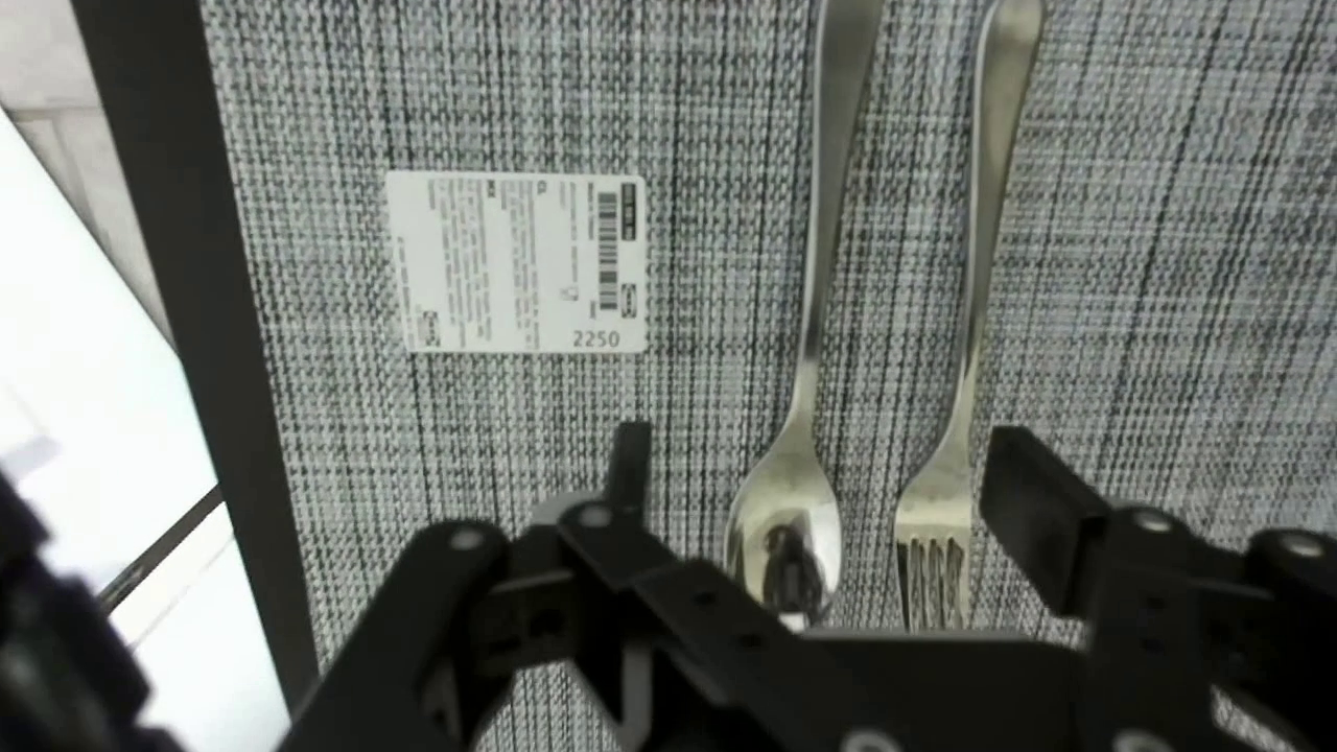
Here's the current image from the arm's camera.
The estimated width of the white label @ x=516, y=262 is six centimetres.
The camera is separated from the grey placemat @ x=1150, y=210 by nineteen centimetres.
The distance between the lens and the silver spoon @ x=817, y=292 is nineteen centimetres.
